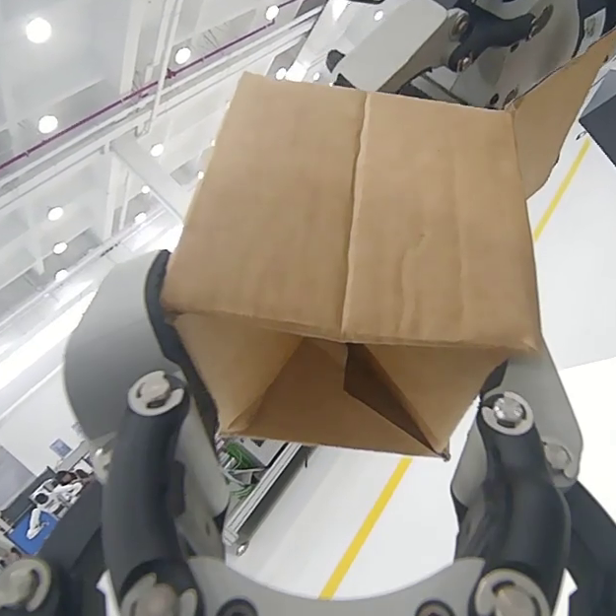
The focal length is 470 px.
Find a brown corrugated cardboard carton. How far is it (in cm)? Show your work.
Position in the image: (351, 282)
Endpoints: (201, 184), (532, 263)
Size in the image = √((532 - 201)² + (263 - 184)²) = 340 px
Actual size ≈ 8.3 cm
Depth = focal length × actual size / size in the image = 470 × 8.3 / 340 = 11.5 cm
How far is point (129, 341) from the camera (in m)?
0.09
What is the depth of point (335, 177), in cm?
12.2
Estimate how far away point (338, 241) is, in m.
0.11
